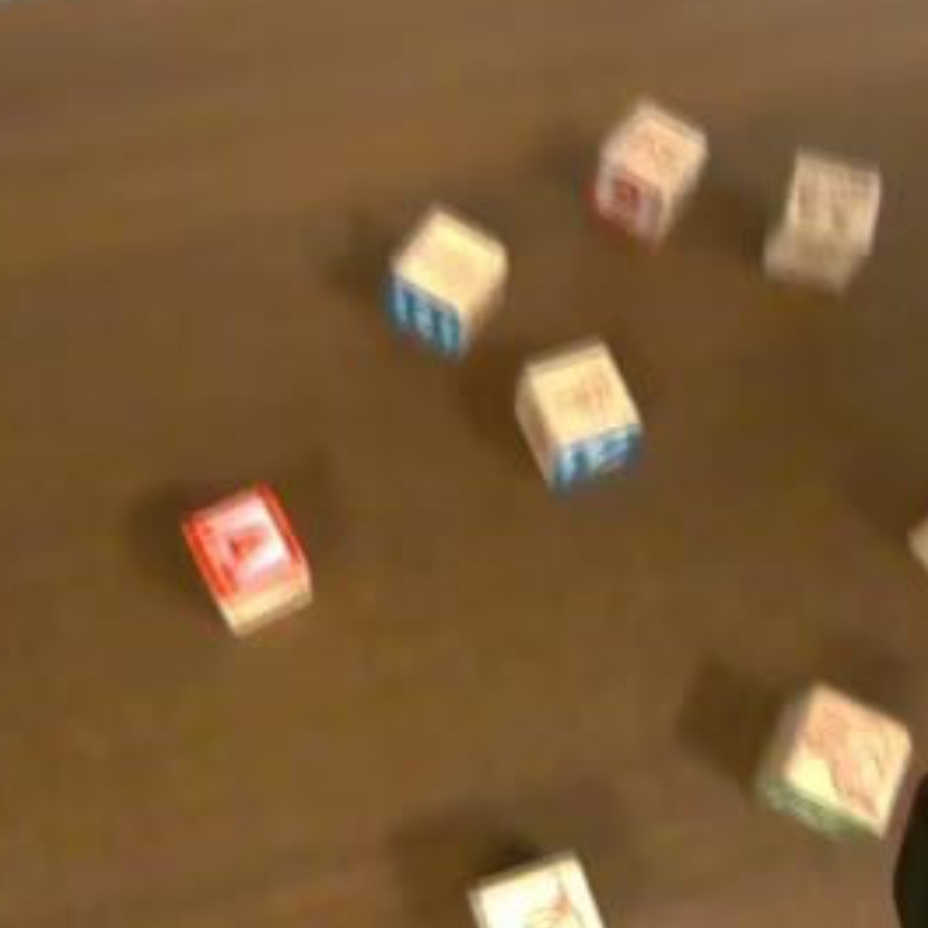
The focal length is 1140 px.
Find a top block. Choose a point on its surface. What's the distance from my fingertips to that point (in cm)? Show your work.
Where the fingertips would meet: at (338, 843), depth ≈ 9.5 cm
Top block: at (653, 145), depth ≈ 41.7 cm
Forward = object depth - fingertip depth = 41.7 - 9.5 = 32.2 cm
Right of the fingertips ≈ 11.2 cm
Down from the fingertips ≈ -14.2 cm
Straight-line distance = sqrt(forward^2 + right^2 + down^2) = sqrt(32.2^2 + 11.2^2 + (-14.2)^2) = 36.9 cm
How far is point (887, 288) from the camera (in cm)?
42.5
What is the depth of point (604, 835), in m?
0.348
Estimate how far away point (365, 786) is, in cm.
35.5
